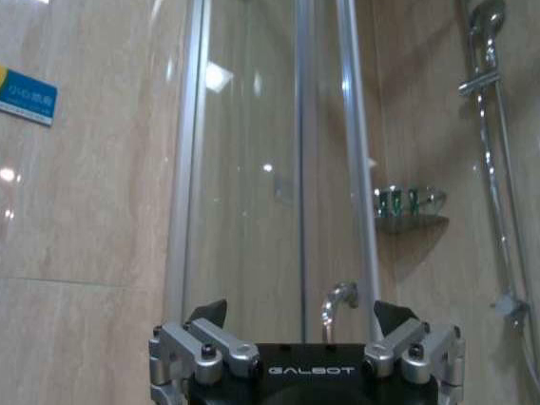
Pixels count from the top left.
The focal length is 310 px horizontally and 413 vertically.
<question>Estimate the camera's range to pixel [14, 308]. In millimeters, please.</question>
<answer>Maybe 474 millimeters.</answer>
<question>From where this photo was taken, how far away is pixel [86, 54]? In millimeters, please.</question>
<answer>Approximately 599 millimeters.</answer>
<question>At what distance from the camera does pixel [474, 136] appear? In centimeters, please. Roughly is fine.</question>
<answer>Close to 90 centimeters.</answer>
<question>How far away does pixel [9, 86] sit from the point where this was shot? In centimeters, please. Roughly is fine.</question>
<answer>Maybe 52 centimeters.</answer>
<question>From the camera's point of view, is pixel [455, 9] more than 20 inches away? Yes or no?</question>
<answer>Yes</answer>
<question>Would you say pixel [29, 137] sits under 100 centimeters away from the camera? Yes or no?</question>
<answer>Yes</answer>
